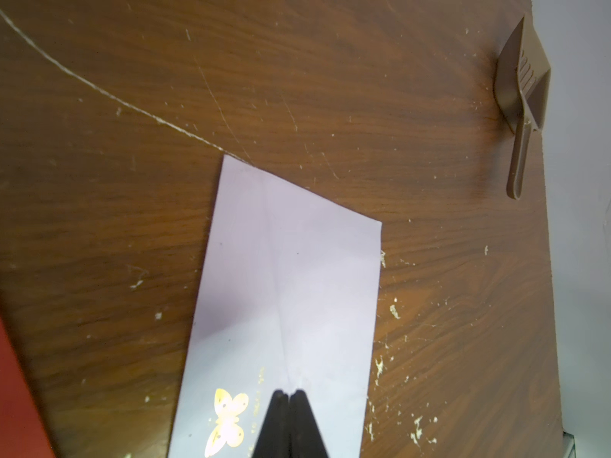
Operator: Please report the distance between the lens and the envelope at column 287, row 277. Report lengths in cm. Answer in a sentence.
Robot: Measured from the camera, the envelope at column 287, row 277 is 13.2 centimetres away.
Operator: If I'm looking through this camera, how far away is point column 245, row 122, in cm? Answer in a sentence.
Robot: The image puts point column 245, row 122 at a depth of 12.5 centimetres.
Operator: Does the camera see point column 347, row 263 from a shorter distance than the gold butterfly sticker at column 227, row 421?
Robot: no
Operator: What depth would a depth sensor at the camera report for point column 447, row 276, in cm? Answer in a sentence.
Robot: In camera coordinates, point column 447, row 276 has a depth of 23.0 centimetres.
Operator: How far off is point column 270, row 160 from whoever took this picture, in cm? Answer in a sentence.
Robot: The image puts point column 270, row 160 at a depth of 13.1 centimetres.
